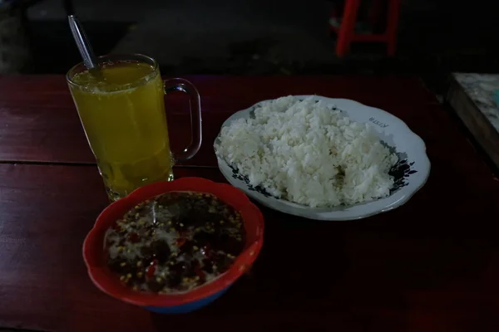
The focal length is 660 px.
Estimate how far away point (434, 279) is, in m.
0.59
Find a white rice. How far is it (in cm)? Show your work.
Pixel: (308, 154)
Edge pixels: (220, 133), (392, 178)
Span in pixels = √((392 - 220)² + (178 - 133)²) = 178 px
Physical span ≈ 18.2 cm
Depth = focal length · physical span / span in pixels = 660 · 18.2 / 178 = 67.5 cm
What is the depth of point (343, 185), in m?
0.66
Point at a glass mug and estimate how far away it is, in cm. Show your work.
Pixel: (130, 120)
Edge pixels: (108, 56), (151, 182)
Span in pixels = √((151 - 108)² + (182 - 56)²) = 133 px
Physical span ≈ 13.4 cm
Depth = focal length · physical span / span in pixels = 660 · 13.4 / 133 = 66.5 cm
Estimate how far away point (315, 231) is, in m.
0.65
